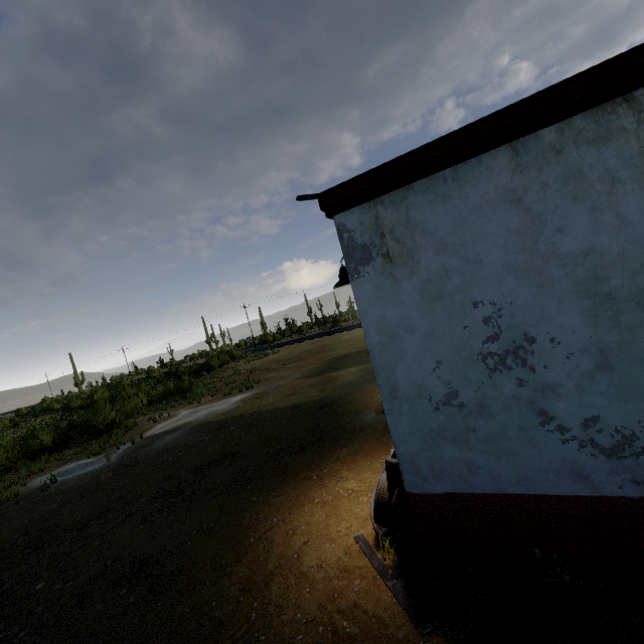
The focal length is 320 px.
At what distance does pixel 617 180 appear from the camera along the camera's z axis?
2477 mm

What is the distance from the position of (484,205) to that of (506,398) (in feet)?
5.89

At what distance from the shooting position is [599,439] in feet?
9.09

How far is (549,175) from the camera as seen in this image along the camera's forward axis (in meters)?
2.65

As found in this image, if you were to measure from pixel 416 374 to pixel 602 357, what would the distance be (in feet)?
5.04

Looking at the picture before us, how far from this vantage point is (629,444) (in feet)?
8.81

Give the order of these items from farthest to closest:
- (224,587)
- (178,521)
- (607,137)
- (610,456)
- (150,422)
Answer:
(150,422)
(178,521)
(224,587)
(610,456)
(607,137)

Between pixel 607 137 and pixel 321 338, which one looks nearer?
pixel 607 137

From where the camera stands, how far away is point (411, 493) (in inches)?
141

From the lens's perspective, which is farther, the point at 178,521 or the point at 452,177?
the point at 178,521

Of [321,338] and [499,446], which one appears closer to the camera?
[499,446]

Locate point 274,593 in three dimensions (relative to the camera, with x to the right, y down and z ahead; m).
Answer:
(-0.57, 3.24, 3.85)

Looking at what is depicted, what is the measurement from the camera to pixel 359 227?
3.40 m

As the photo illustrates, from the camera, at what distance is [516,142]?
2711 millimetres

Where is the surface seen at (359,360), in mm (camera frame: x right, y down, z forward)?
(2205, 2263, 18812)

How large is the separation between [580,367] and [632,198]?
4.51 feet

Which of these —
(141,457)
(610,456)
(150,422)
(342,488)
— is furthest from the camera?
(150,422)

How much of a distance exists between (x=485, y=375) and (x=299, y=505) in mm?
4119

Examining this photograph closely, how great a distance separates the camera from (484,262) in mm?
2945

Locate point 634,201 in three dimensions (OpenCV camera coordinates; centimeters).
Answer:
(238, -92, 245)

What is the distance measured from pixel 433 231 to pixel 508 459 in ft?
7.58

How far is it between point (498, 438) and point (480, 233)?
6.41 ft

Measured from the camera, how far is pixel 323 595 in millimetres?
3615
